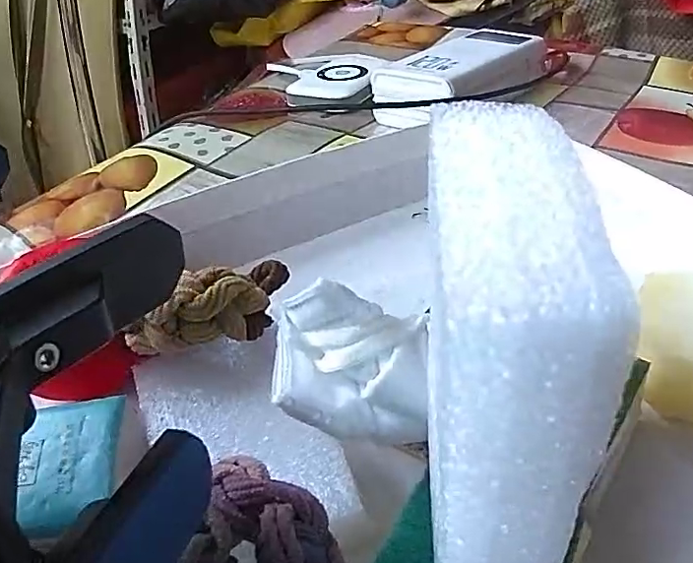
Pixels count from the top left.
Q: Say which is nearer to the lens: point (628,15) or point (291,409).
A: point (291,409)
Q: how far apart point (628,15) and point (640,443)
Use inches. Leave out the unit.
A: 23.9
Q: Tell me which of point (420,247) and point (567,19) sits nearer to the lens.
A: point (420,247)
